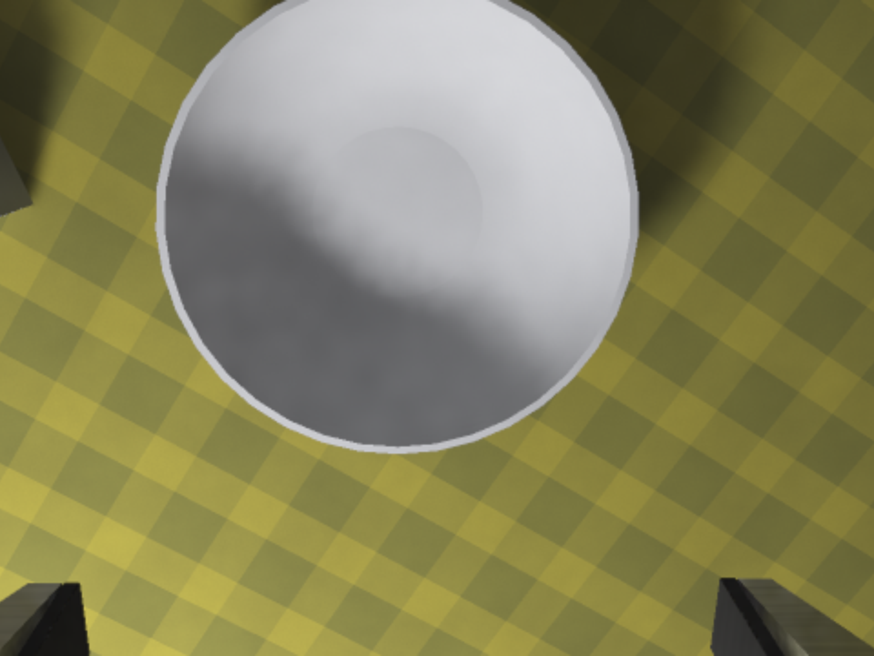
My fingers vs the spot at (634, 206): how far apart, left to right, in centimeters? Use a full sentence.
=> Lining my fingers up with the spot at (634, 206) takes a sideways move of 8.5 cm to the right.
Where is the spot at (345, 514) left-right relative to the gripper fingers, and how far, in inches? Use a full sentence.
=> The left-right offset of the spot at (345, 514) with respect to the end effector is 1.1 in to the left.
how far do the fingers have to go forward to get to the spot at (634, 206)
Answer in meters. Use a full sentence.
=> Ignoring sideways offset, the spot at (634, 206) is ahead of the fingertips along the gripper's axis by 0.215 m.
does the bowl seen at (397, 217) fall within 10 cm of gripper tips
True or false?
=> False
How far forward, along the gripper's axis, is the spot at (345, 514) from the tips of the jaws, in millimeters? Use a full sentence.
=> The fingertips would draw even with the spot at (345, 514) after a forward move of 255 mm.
